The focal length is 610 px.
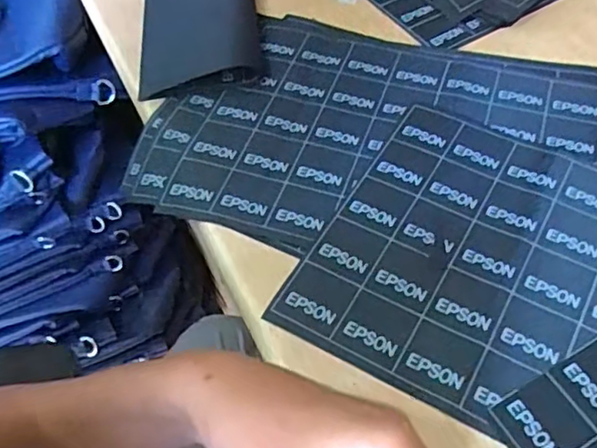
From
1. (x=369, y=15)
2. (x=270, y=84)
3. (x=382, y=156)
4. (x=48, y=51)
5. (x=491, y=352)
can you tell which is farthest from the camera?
(x=48, y=51)

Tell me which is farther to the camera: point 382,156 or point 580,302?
point 382,156

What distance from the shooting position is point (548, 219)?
39.1cm

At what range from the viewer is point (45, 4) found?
61.2cm

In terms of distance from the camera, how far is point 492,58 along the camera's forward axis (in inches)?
19.41

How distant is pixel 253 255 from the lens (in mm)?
394

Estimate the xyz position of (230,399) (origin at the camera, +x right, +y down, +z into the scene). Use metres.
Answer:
(-0.027, 0.070, 0.243)

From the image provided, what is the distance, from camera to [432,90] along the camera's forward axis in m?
0.472

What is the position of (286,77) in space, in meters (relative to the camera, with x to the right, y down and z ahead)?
(-0.009, -0.118, 0.487)

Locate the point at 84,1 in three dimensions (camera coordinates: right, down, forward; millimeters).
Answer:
(-204, -213, 585)

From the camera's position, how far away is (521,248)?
38.1 cm

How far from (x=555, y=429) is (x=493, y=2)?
1.197 ft

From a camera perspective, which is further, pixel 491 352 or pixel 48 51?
pixel 48 51

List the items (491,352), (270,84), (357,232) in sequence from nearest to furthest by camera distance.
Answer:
(491,352) → (357,232) → (270,84)

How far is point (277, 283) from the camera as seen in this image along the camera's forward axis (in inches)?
14.87

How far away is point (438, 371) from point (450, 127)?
0.191 metres

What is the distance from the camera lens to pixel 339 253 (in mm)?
387

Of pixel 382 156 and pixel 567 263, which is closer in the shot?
pixel 567 263

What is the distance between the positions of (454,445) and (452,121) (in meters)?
0.236

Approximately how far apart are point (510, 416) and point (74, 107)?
1.772 ft

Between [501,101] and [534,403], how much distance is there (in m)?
0.237

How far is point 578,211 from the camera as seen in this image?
1.294 ft

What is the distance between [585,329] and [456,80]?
220 mm
